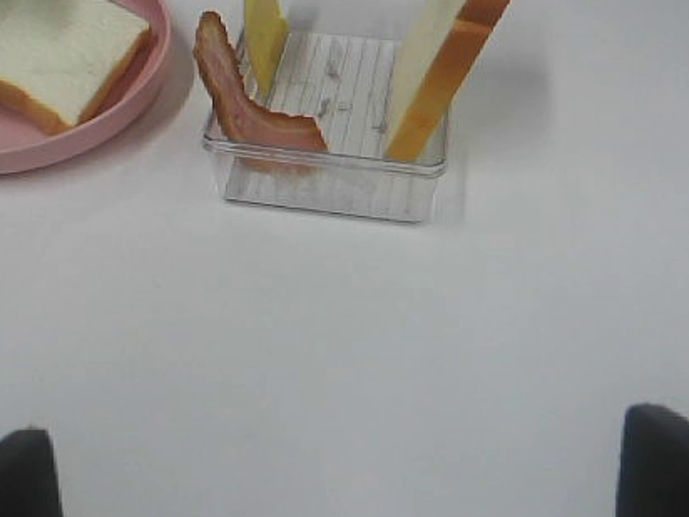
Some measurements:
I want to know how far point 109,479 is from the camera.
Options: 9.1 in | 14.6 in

14.6 in

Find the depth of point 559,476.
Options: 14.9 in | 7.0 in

14.9 in

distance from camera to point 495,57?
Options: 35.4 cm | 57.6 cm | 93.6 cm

57.6 cm

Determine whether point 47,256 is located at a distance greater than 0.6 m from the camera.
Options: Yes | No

No

